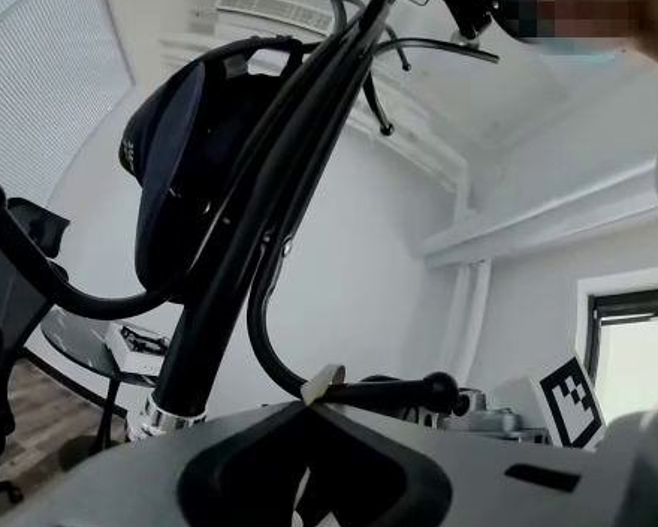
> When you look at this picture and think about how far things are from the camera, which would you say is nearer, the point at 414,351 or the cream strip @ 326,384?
The cream strip @ 326,384
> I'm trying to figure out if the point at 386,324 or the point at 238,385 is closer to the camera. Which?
The point at 238,385
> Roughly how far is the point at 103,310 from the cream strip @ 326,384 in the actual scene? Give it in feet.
0.4 ft
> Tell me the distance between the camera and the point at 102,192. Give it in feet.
3.9 ft
